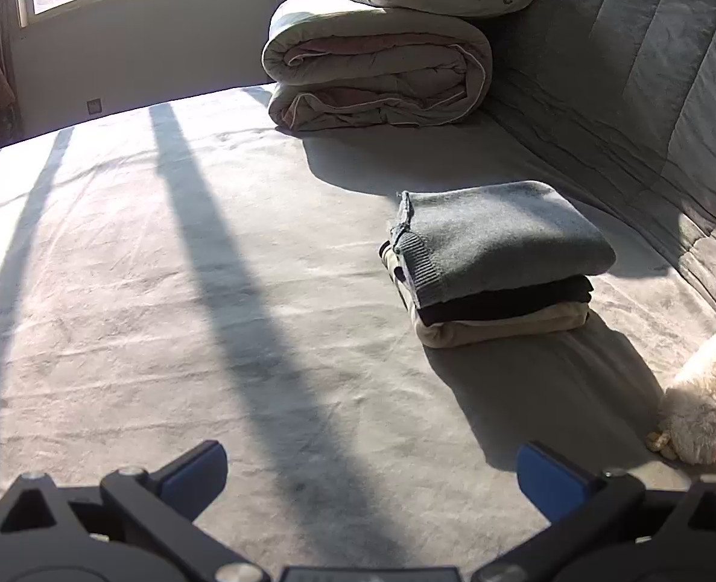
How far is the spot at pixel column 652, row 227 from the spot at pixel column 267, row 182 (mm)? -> 607 mm
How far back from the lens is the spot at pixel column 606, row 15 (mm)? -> 653 mm
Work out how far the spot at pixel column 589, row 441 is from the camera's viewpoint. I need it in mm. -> 329 mm
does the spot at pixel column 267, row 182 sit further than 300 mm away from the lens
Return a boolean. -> True
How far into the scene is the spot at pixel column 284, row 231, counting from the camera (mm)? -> 592 mm
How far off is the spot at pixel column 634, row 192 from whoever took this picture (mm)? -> 611 mm
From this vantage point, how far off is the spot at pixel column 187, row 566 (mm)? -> 59 mm
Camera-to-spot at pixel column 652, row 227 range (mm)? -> 557 mm
